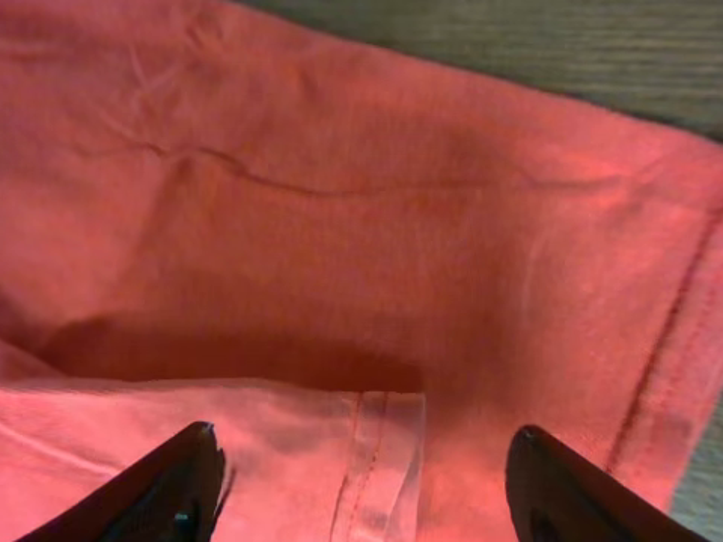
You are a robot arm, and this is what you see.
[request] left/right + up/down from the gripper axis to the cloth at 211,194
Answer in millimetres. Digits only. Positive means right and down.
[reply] -45, -31
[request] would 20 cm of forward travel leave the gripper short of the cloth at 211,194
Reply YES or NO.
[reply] NO.
